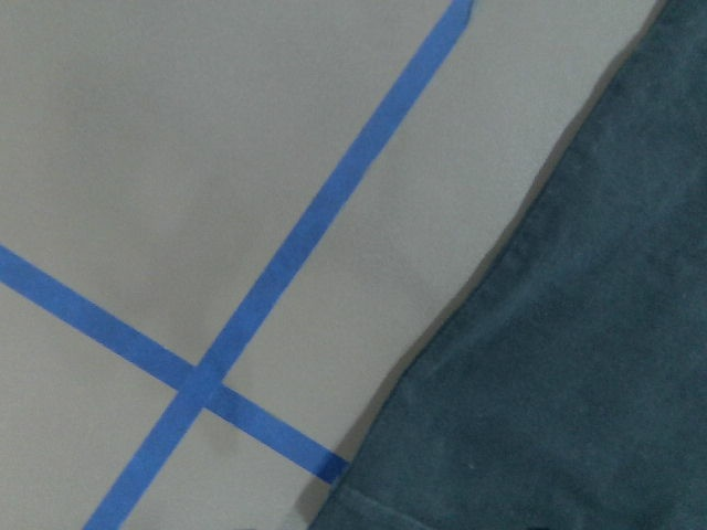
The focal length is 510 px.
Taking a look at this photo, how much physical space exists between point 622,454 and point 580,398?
2.8 centimetres

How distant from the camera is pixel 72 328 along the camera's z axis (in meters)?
0.169

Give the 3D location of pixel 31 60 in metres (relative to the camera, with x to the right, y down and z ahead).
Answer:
(-0.105, -0.068, 0.166)

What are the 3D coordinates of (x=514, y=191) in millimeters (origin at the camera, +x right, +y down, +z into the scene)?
(59, -28, 191)

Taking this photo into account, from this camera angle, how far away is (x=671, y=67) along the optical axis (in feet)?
0.640

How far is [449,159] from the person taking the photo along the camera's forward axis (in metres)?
0.187

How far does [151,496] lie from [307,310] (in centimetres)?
8.1

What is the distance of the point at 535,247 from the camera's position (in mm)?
188

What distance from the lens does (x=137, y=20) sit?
0.170m

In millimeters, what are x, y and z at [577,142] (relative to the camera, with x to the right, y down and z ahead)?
(83, -46, 190)

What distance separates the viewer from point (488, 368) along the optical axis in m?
0.188

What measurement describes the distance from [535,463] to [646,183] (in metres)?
0.114

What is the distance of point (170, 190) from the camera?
0.173 m

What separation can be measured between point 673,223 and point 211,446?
0.624 ft

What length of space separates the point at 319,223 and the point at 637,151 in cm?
12.3

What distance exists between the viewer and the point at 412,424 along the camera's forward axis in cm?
18.4

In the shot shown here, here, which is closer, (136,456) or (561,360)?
(136,456)

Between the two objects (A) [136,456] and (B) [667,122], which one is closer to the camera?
(A) [136,456]

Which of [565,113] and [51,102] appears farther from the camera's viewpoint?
[565,113]

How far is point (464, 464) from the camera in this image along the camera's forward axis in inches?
7.39

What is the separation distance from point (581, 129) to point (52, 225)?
0.618ft
